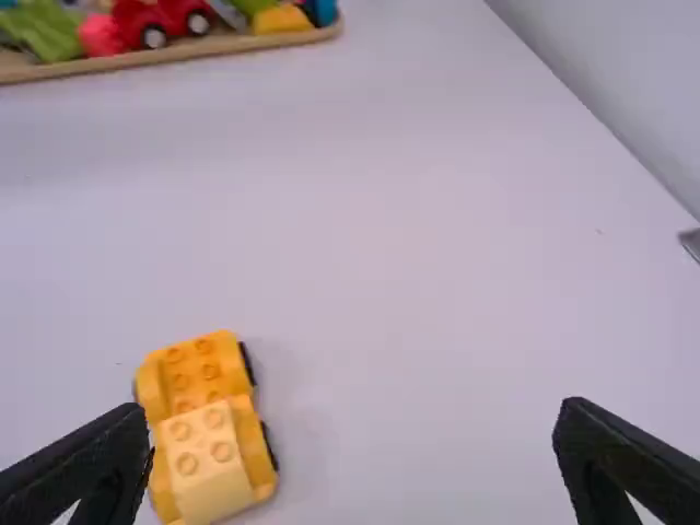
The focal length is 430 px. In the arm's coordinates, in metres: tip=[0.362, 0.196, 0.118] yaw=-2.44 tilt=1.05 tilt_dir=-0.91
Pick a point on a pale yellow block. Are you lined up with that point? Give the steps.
Pale yellow block: pixel (210, 483)
Spot straight below the gripper: (336, 502)
Error right in the picture ≈ -0.058 m
Error up in the picture ≈ 0.003 m
Picture right, in the arm's axes = (cos(yaw), sin(yaw)) = (cos(-2.44), sin(-2.44)) = (-0.764, -0.645)
Picture up, in the arm's axes = (-sin(yaw), cos(yaw)) = (0.645, -0.764)
Move = error right × picture right + error up × picture up = -0.058 × (-0.764, -0.645) + 0.003 × (0.645, -0.764) = (0.046, 0.035) m
Goal = tip + move = (0.362, 0.196) + (0.046, 0.035) = (0.408, 0.231) m
Length of the move = √(0.046² + 0.035²) = 0.058 m
Lined up (within 0.02 m)? 0.058 ≥ 0.02, so no
